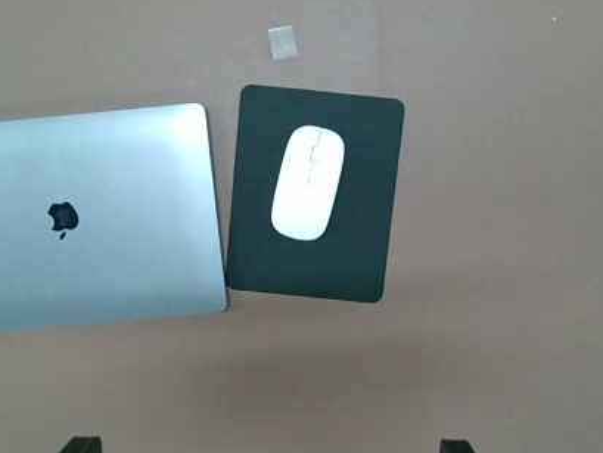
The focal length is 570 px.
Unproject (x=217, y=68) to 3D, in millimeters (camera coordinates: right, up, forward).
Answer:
(-82, 155, 565)

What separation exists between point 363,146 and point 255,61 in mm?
135

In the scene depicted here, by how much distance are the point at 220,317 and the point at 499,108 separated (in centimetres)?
35.3

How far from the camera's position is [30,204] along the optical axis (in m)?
0.572

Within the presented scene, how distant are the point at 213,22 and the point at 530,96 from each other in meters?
0.320

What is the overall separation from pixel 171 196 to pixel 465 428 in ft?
1.290

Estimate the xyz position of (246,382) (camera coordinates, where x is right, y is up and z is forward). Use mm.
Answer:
(-58, -166, 604)

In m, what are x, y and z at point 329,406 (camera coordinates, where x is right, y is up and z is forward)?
(0.030, -0.192, 0.606)

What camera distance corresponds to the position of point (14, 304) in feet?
1.928

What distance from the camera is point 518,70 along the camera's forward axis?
0.559 meters

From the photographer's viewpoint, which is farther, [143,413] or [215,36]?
[143,413]

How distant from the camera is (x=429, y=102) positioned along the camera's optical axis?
1.853 feet

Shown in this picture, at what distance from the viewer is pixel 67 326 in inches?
23.59

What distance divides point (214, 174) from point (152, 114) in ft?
0.273

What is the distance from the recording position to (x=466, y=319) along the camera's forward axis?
59.1 cm

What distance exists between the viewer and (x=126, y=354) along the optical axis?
1.978ft

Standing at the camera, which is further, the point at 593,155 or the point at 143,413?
the point at 143,413

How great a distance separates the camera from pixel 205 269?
22.76 inches

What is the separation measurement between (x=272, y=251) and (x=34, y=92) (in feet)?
0.934

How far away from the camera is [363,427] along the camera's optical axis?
608 mm

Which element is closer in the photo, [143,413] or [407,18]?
[407,18]
